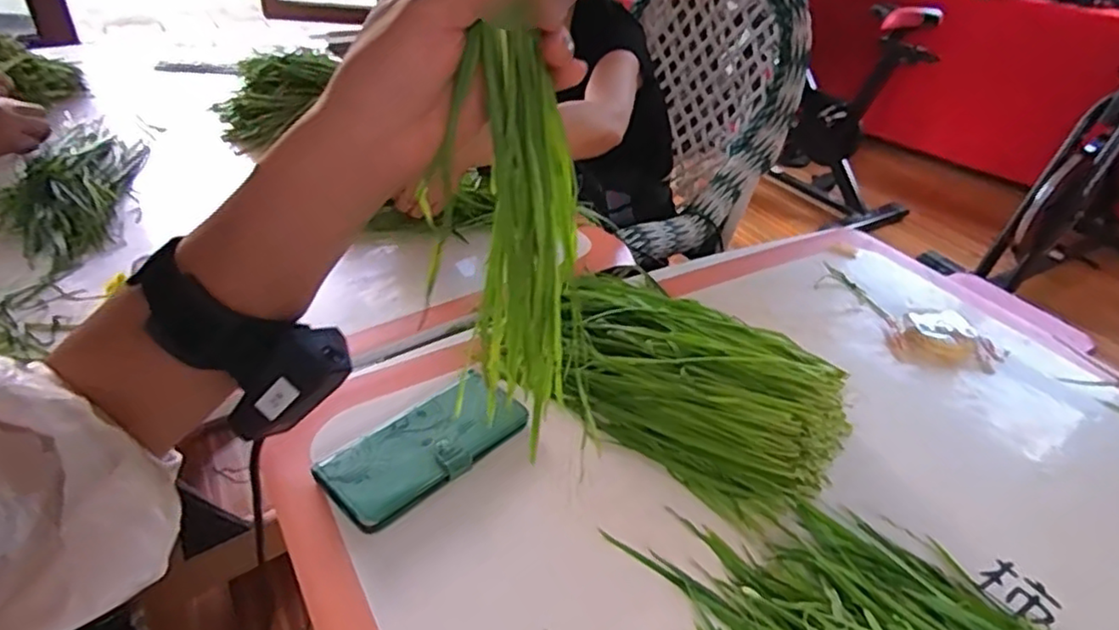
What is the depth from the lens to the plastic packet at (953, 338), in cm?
69.1
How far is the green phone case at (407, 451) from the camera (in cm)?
52.3
